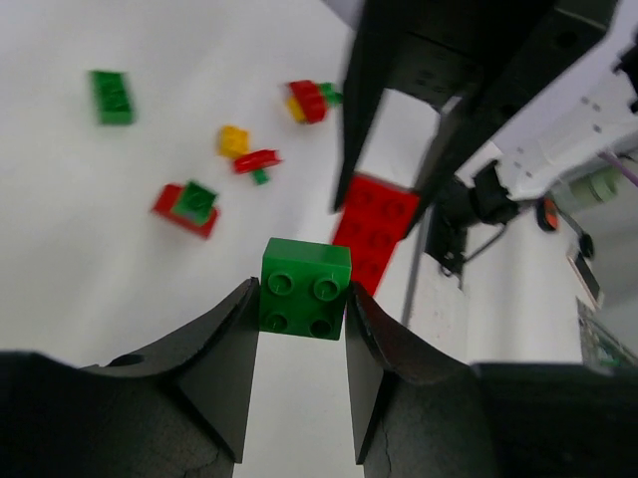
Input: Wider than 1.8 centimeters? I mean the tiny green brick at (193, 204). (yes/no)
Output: Yes
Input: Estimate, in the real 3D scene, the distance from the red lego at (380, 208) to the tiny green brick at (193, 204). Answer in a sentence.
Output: A straight line from the red lego at (380, 208) to the tiny green brick at (193, 204) would be 23.2 centimeters long.
